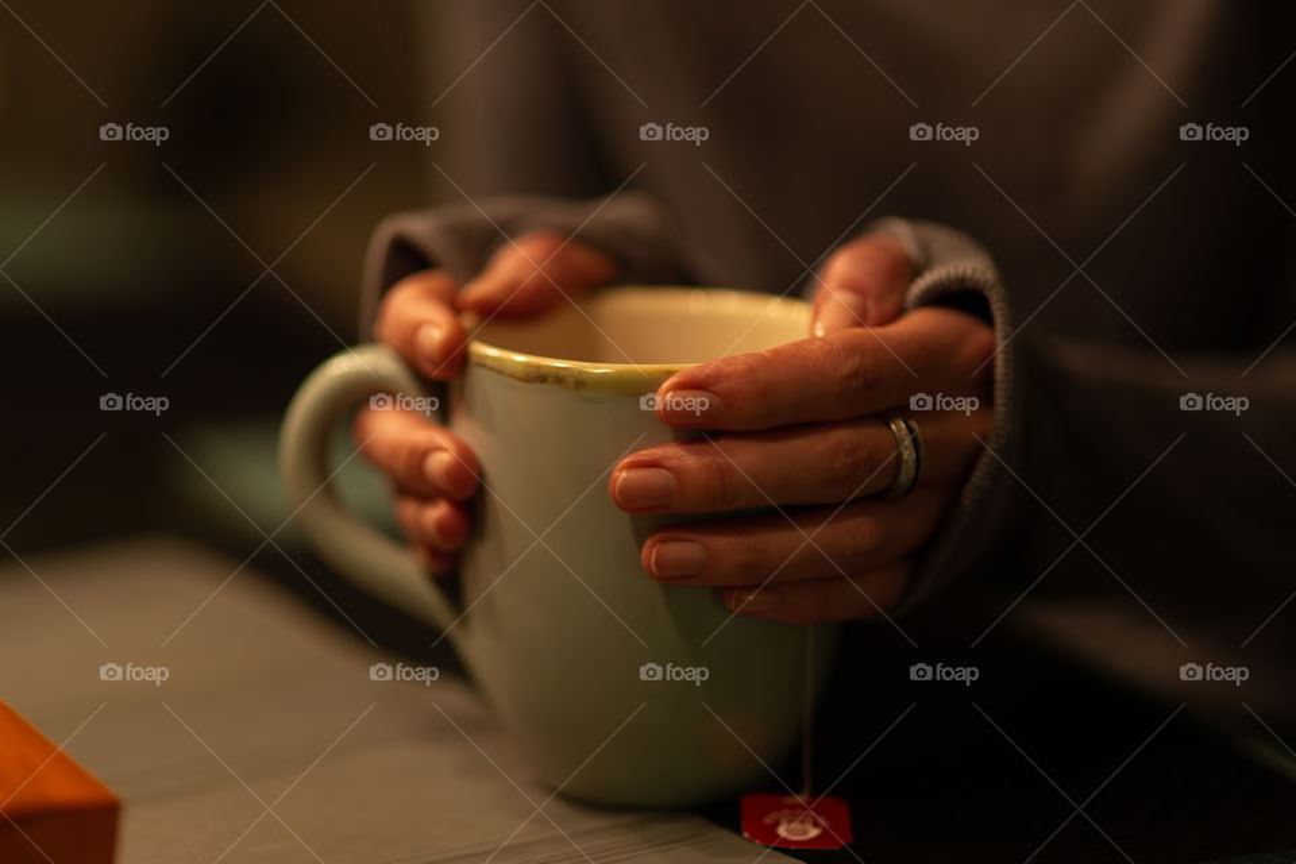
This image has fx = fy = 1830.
the red tea bag tag at 795,821 actual length: 2.7 centimetres.
the silver ring at 906,455 tip-to-tip length: 2.0 centimetres.
